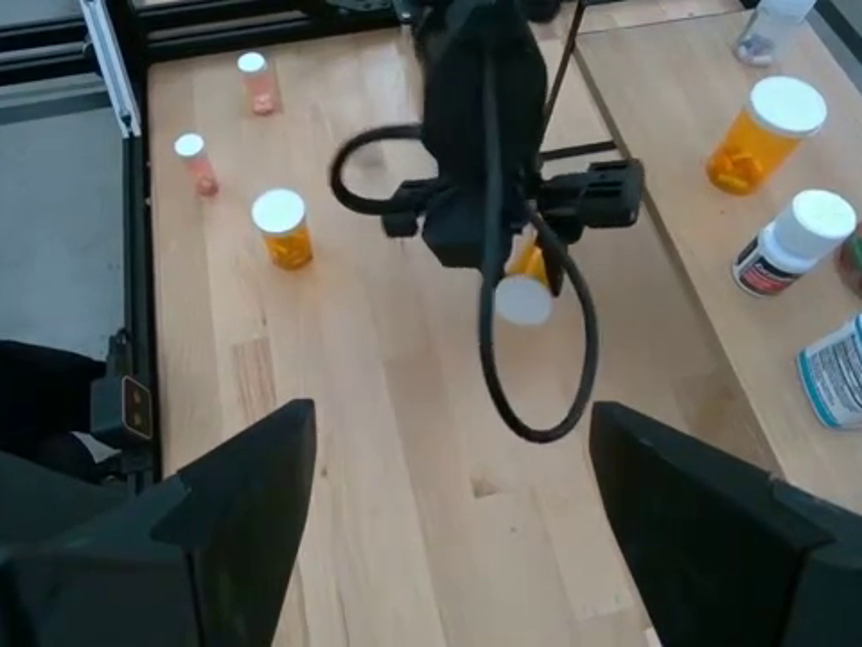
grip width for the white-capped bottle located at (810, 227) (inches): 1.3
distance from camera to the white-capped bottle located at (810, 227) (inches): 12.5
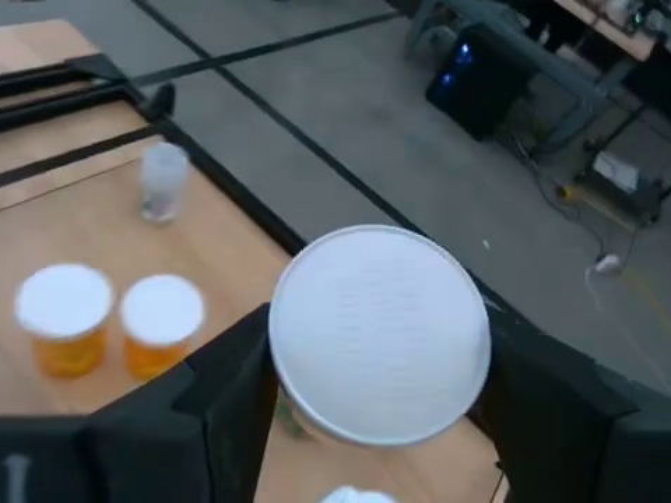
grip width for the white cap located at (161, 308) (inches): 1.8
distance from camera to the white cap located at (161, 308) (inches): 10.3
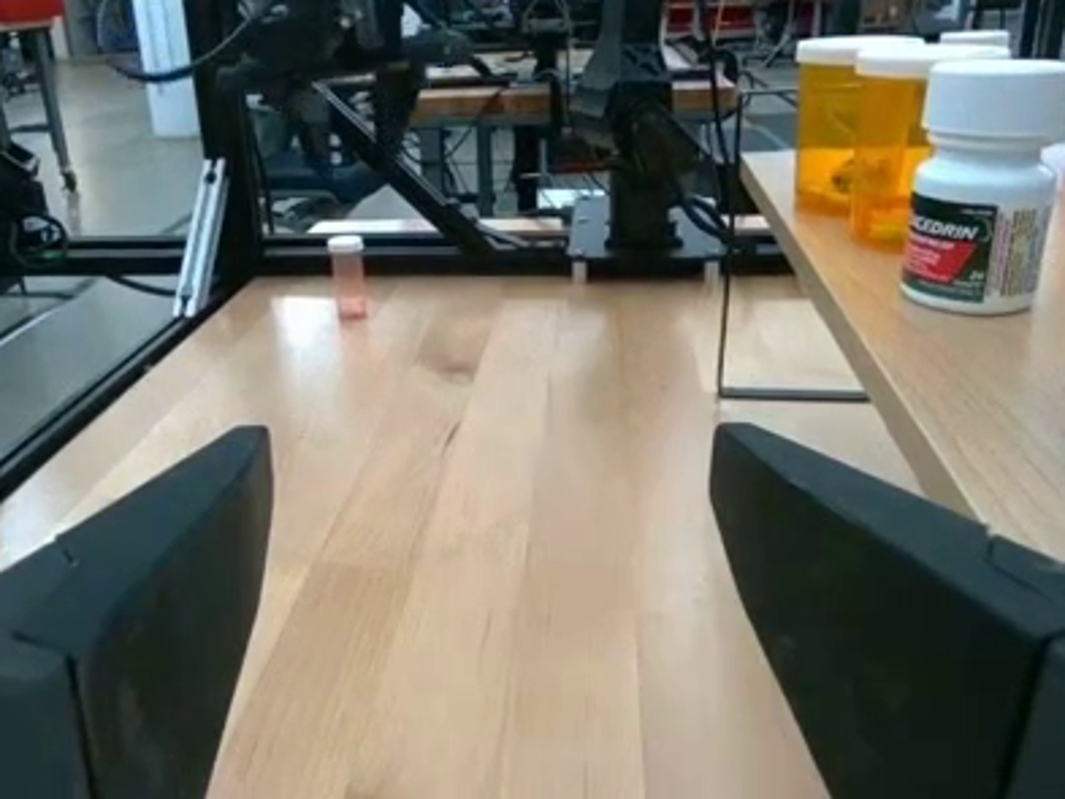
distance from camera to the white bottle located at (993, 98) (inches): 9.0
